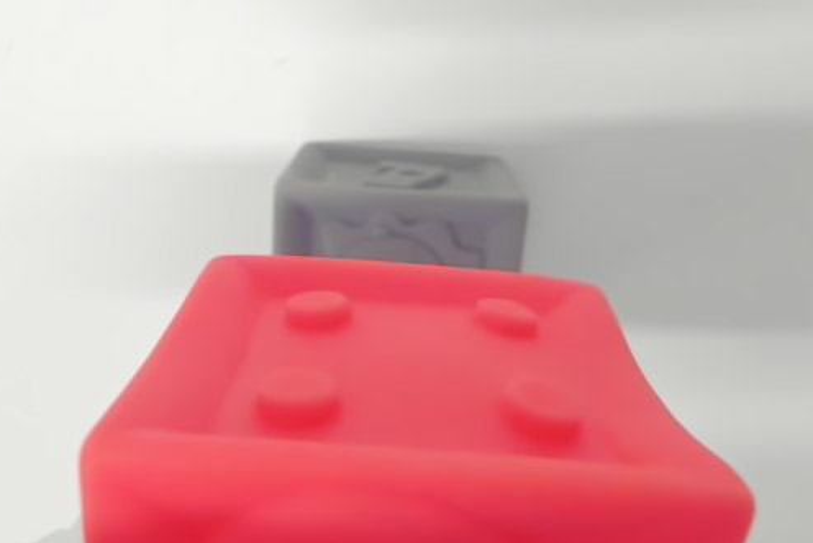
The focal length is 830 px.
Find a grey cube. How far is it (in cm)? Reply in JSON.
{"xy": [349, 199], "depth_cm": 17.7}
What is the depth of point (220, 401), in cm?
8.0
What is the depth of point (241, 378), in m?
0.084
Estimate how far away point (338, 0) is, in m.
0.214
